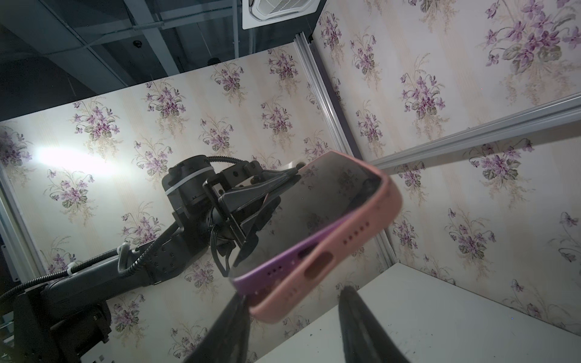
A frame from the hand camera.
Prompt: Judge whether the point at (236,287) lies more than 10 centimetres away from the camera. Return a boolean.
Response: False

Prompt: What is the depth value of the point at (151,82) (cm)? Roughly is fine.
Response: 69

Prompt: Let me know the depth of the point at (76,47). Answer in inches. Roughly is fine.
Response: 77

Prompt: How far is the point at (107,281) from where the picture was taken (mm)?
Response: 299

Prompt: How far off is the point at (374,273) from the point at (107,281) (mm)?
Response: 837

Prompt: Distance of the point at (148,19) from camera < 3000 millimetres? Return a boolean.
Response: True

